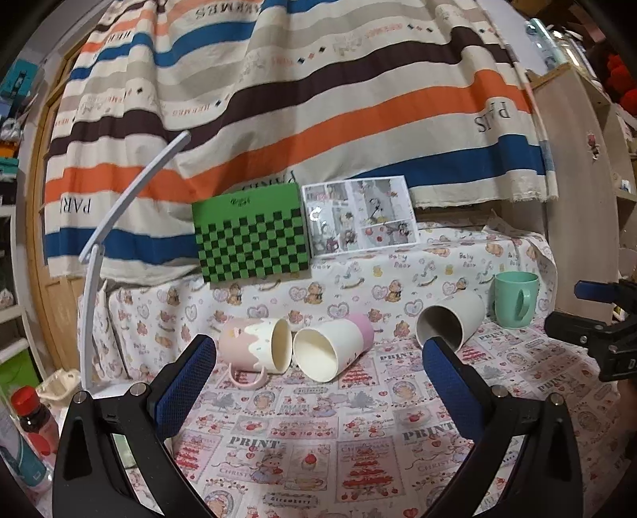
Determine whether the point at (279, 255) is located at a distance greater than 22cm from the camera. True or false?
true
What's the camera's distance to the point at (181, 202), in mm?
408
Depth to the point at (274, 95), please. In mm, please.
392
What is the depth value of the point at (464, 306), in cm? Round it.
30
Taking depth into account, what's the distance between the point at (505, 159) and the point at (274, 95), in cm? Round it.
45
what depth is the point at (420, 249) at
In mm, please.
395
